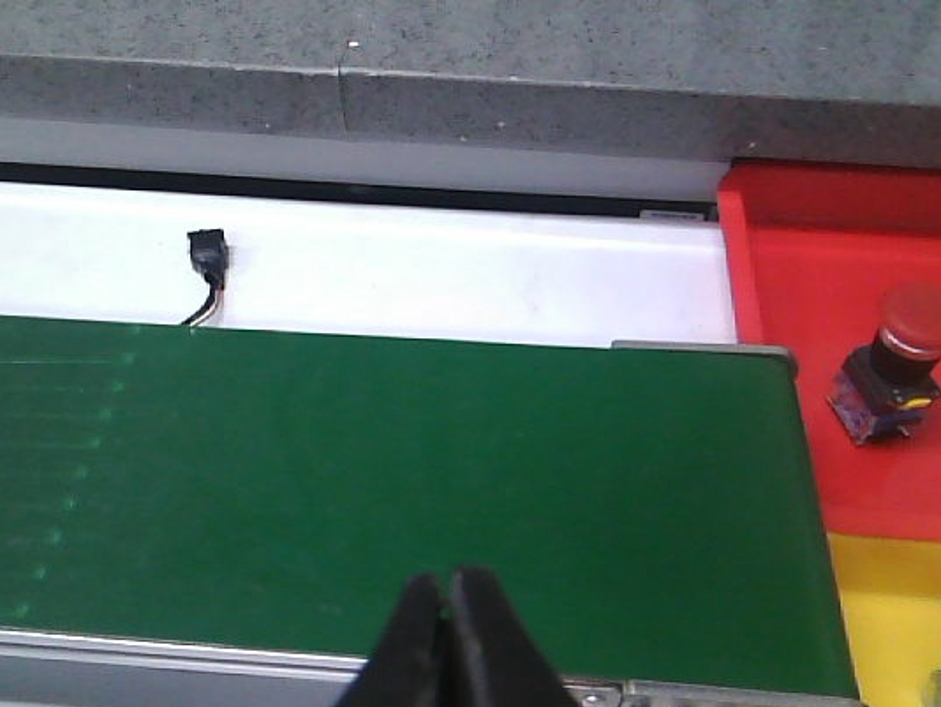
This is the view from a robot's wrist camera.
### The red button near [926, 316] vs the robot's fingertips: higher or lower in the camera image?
In the camera image, the red button near [926, 316] appears higher than the robot's fingertips.

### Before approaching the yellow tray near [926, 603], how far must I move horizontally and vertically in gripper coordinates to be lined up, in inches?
Move 7.9 inches to the right and 5.5 inches down.

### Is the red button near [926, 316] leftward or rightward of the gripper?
Easy: right.

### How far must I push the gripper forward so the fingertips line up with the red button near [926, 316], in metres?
About 0.267 metres.

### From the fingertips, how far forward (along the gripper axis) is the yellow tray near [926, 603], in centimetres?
The yellow tray near [926, 603] is 22.3 centimetres ahead.

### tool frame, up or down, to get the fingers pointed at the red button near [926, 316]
To aim directly at the red button near [926, 316], the end effector must shift, in its own frame, down.

